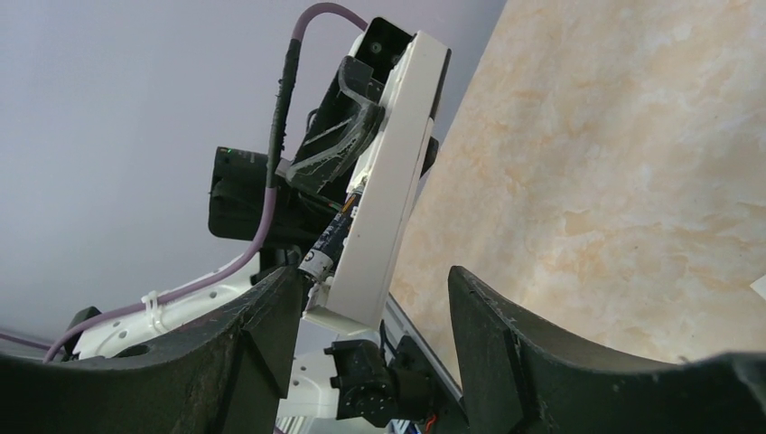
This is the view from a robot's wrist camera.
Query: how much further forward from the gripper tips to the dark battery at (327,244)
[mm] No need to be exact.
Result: 10 mm
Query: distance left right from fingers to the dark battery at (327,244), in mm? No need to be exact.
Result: left by 18 mm
